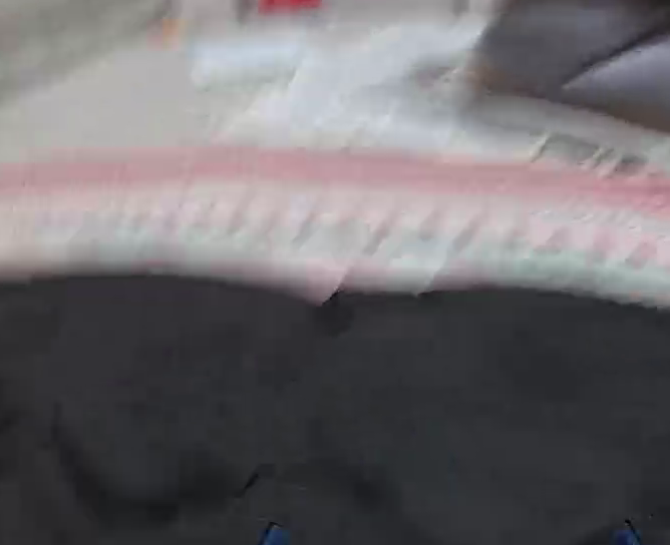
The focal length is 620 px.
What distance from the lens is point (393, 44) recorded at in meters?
1.036

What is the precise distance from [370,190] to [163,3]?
1237 millimetres

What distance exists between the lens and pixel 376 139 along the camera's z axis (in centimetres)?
61.6

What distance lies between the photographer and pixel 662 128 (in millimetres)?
512

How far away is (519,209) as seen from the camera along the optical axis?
46.0cm

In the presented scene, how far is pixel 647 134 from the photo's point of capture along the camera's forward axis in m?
0.523

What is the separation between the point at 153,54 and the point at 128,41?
0.241 m

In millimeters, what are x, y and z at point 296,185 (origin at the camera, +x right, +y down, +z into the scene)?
(-34, -75, 532)

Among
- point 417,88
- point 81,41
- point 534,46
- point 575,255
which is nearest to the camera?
point 575,255

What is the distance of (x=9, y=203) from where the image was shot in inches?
23.78

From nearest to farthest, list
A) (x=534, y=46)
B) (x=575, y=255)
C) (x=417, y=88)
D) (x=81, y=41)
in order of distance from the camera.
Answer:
1. (x=575, y=255)
2. (x=534, y=46)
3. (x=417, y=88)
4. (x=81, y=41)

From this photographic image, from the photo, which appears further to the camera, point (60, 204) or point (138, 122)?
point (138, 122)

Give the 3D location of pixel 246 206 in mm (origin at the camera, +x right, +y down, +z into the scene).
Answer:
(-73, -55, 504)

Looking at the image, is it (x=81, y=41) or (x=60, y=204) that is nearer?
(x=60, y=204)

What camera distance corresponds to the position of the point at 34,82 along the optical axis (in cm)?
111.1

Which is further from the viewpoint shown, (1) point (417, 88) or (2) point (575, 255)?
(1) point (417, 88)

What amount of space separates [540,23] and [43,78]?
1.015 metres

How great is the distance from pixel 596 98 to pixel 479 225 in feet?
0.694

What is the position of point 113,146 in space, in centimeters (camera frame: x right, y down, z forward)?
(-27.2, -15.7, 70.8)

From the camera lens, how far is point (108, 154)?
682 millimetres

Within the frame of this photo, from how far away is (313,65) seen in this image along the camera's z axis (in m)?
0.940

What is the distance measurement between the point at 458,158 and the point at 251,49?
709mm

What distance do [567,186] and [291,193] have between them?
232 mm
